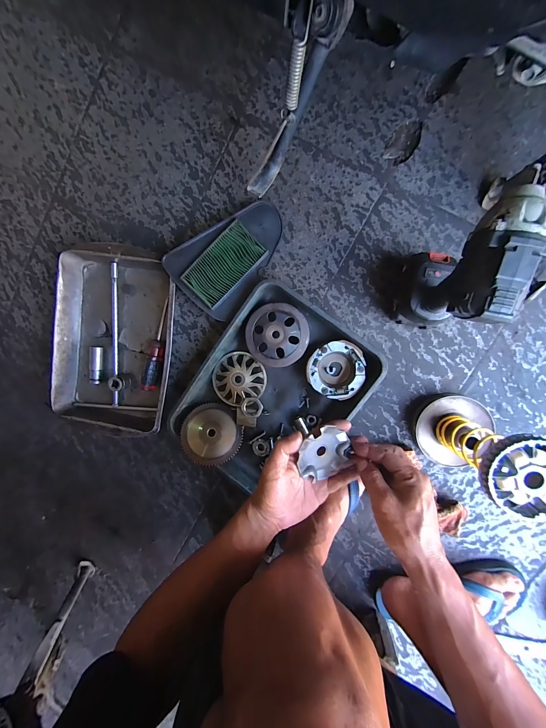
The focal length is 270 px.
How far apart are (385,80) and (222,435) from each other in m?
0.692

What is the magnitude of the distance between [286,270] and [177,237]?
0.751 ft

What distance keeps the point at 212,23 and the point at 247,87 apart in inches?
4.93

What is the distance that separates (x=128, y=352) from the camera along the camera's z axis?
57.5 cm

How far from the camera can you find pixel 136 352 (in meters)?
0.571

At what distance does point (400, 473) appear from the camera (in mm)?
321

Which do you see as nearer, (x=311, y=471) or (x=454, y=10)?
(x=454, y=10)

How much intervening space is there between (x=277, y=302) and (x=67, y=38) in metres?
0.660

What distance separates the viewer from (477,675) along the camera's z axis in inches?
9.64

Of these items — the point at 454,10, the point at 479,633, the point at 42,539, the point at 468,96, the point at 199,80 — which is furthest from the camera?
the point at 42,539

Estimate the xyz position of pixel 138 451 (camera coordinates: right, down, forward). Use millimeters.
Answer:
(-290, 188, 594)

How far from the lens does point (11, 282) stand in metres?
0.603

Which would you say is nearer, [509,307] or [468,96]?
[509,307]

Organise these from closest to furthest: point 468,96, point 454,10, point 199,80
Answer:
point 454,10 < point 468,96 < point 199,80

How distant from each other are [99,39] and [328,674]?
3.143 ft

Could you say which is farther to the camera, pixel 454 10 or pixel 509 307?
pixel 509 307

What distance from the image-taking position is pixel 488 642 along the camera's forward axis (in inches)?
9.90

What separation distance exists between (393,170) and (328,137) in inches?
5.14

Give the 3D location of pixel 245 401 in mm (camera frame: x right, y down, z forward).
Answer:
(-53, 73, 530)

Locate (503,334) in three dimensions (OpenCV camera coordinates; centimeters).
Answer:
(40.2, -5.1, 47.9)

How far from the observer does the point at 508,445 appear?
0.325 m

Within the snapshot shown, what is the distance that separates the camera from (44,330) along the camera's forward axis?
601 mm

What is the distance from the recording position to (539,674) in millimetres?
522
